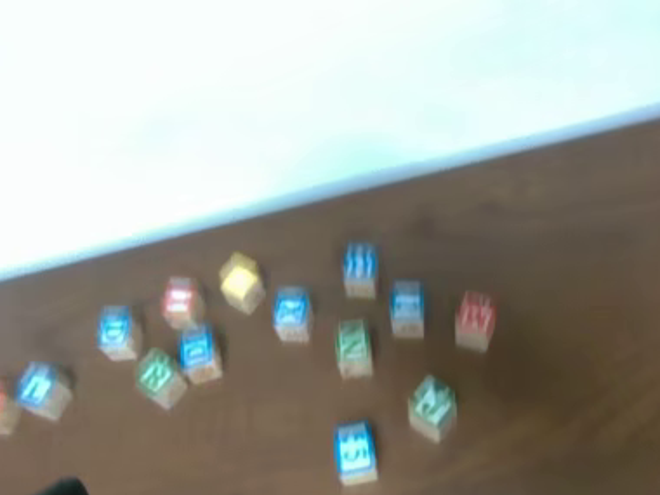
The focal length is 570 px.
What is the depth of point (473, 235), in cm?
60.5
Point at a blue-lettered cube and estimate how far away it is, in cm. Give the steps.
Location: (42, 388)
Edge pixels: (22, 378), (68, 402)
Apparent size = sqrt((68 - 22)^2 + (402 - 378)^2) = 52 px
True size: about 4.8 cm
Distance = focal length * true size / apparent size = 570 * 4.8 / 52 = 52.6 cm
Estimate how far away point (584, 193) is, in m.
0.620
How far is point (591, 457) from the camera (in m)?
0.461
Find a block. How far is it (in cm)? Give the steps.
Location: (355, 448)
Edge pixels: (351, 425), (359, 481)
Apparent size = sqrt((359 - 351)^2 + (481 - 425)^2) = 57 px
True size: about 4.5 cm
Distance = focal length * true size / apparent size = 570 * 4.5 / 57 = 45.0 cm
